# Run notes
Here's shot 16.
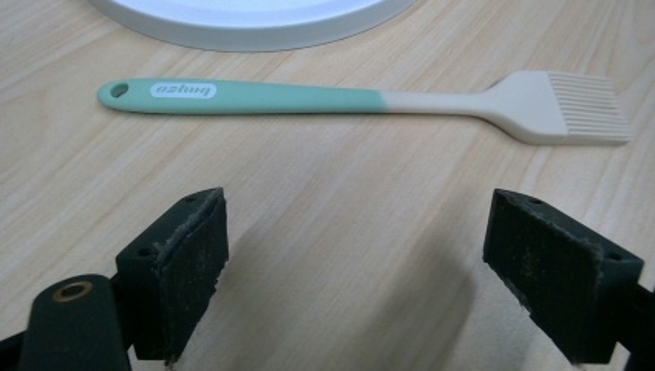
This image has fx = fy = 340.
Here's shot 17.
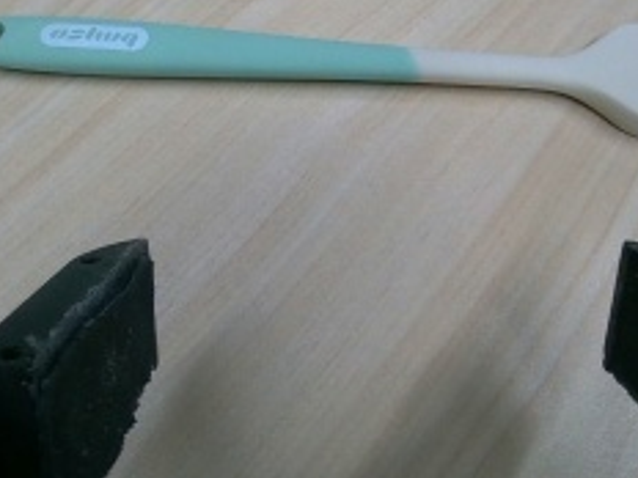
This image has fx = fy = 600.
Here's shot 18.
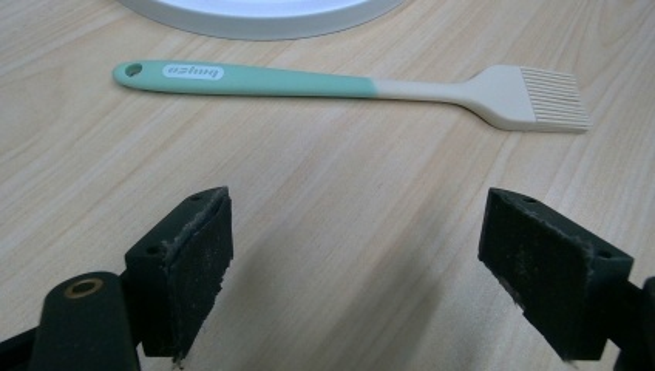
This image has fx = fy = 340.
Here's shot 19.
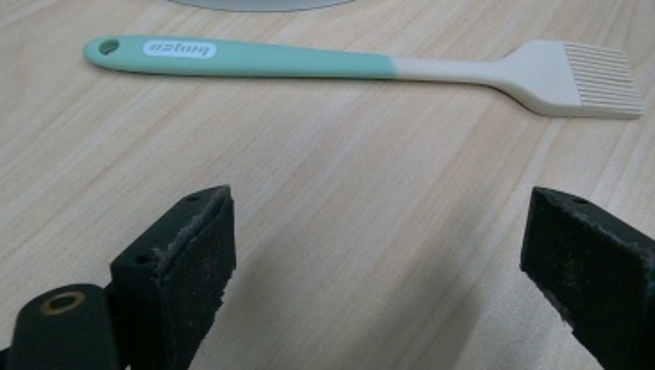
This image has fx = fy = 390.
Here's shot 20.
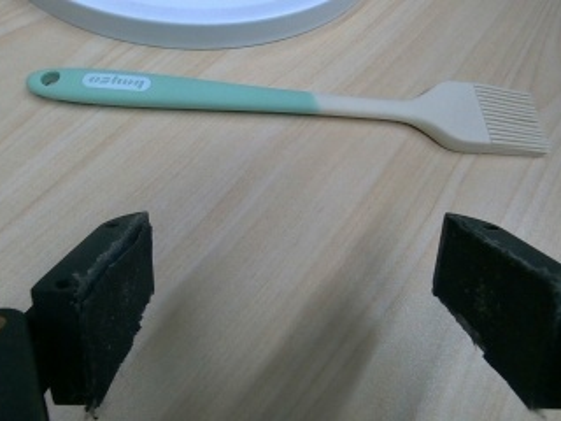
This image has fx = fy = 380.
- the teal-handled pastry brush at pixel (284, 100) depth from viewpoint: 14.6 centimeters.
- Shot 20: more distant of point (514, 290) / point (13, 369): Point (514, 290).
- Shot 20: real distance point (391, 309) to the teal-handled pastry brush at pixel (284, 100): 8.4 centimeters.
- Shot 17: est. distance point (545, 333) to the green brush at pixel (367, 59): 7.4 centimeters.
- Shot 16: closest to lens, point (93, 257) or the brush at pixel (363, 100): Point (93, 257).
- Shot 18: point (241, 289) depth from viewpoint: 11.1 centimeters.
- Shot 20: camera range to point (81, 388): 6.2 centimeters.
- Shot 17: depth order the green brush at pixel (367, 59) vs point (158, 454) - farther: The green brush at pixel (367, 59).
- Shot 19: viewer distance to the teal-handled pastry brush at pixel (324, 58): 13.9 centimeters.
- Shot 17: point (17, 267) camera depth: 12.3 centimeters.
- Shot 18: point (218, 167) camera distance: 12.8 centimeters.
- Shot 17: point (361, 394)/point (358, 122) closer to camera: Point (361, 394).
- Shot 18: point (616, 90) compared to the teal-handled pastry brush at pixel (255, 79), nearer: The teal-handled pastry brush at pixel (255, 79).
